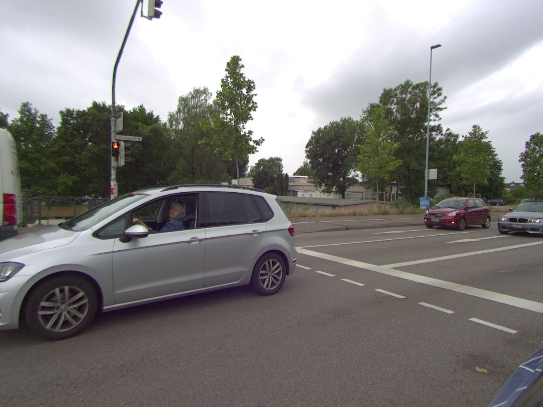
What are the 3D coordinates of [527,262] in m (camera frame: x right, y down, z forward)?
(5.89, 1.31, 8.00)

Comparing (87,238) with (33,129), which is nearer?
(87,238)

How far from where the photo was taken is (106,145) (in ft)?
128

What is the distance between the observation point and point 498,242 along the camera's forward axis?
1132 centimetres

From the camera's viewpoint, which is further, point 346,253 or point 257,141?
point 257,141

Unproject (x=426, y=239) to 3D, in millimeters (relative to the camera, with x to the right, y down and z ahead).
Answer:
(5457, 1213, 12151)

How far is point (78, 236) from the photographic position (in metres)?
3.66

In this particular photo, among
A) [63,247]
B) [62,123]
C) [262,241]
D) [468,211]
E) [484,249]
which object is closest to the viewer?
[63,247]

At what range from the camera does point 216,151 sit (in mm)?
17125

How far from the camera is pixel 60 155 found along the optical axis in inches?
1340

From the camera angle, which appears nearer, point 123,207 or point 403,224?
point 123,207

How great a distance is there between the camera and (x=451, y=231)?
14597 millimetres

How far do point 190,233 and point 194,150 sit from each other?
3749cm

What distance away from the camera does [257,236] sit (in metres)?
4.82

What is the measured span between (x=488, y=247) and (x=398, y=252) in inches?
126

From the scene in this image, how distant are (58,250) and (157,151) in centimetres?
4189

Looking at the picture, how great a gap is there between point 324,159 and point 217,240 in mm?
51515

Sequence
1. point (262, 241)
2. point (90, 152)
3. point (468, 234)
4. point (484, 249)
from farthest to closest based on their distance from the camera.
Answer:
point (90, 152)
point (468, 234)
point (484, 249)
point (262, 241)

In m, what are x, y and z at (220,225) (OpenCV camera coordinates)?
(-0.69, 0.28, 4.48)

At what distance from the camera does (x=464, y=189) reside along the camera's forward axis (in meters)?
78.8

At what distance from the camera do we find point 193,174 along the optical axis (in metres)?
45.2

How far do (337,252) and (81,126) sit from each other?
36.9 metres

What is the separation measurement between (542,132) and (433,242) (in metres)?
37.9
